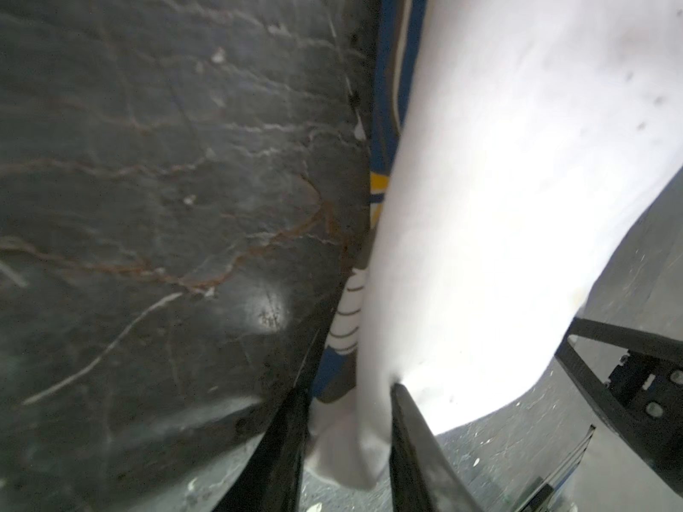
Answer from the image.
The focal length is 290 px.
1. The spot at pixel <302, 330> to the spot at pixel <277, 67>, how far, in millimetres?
Straight line: 65 millimetres.
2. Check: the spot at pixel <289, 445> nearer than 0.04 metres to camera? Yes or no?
no
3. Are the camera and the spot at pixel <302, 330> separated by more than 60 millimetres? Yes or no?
yes
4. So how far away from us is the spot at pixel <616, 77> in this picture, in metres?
It's roughly 0.067 metres from the lens.
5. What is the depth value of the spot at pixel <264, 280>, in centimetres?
Approximately 7.6 centimetres.
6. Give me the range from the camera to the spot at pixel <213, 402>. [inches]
It's 3.1 inches away.
